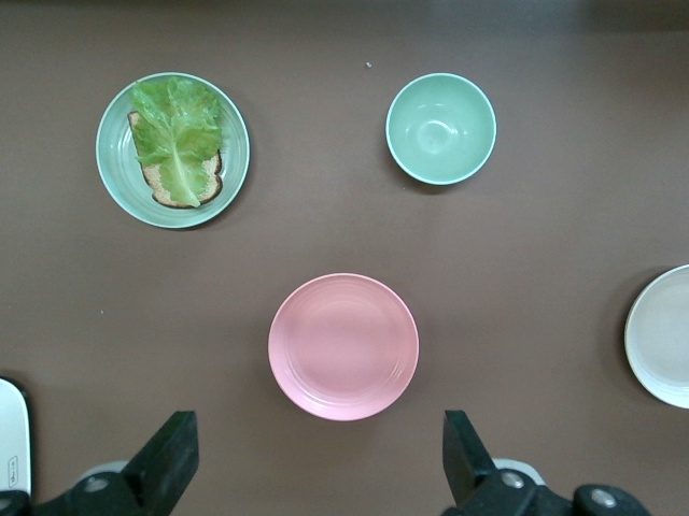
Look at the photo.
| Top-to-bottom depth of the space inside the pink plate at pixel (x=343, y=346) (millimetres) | 22 |
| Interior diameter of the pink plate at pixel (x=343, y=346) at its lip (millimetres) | 178 |
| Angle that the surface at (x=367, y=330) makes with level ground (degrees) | 3 |
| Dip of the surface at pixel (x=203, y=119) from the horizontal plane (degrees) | 18 |
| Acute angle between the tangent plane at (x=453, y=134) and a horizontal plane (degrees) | 14 |
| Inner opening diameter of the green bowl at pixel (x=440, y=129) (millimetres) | 128 |
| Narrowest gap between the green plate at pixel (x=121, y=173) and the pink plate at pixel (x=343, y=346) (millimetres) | 145 |
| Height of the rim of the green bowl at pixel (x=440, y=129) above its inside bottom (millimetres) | 33 |
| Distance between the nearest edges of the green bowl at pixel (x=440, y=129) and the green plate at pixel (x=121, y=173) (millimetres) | 179 |
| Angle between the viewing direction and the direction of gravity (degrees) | 3 |
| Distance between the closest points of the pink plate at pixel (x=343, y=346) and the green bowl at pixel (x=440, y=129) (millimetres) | 142 |
